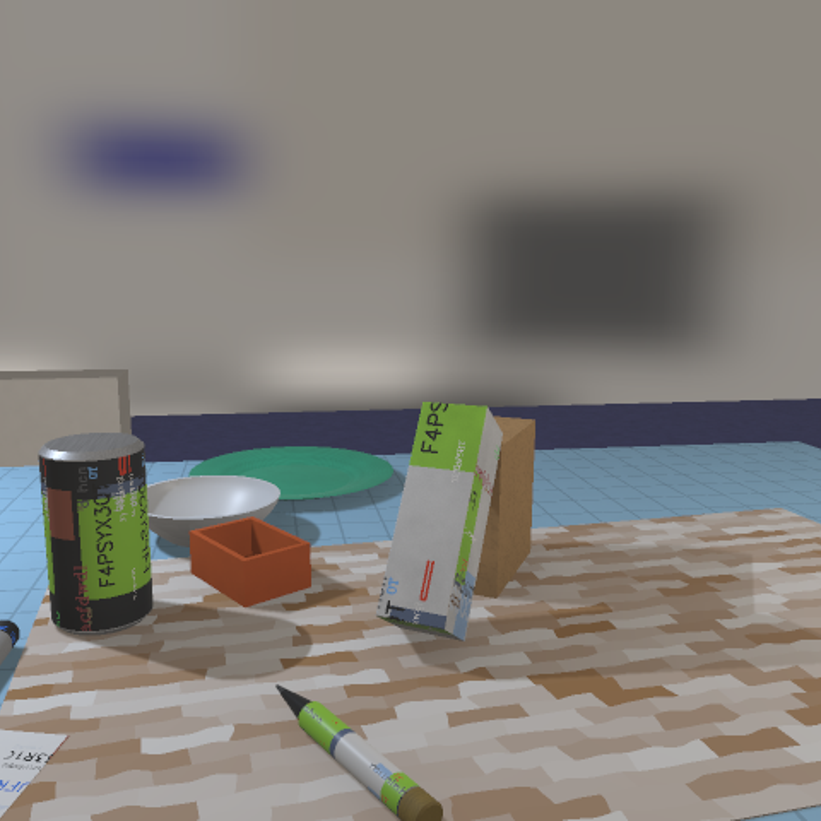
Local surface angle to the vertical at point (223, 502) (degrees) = 46
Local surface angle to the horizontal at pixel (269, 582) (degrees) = 90
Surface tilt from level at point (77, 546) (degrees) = 90
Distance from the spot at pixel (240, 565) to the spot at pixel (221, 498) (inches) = 8
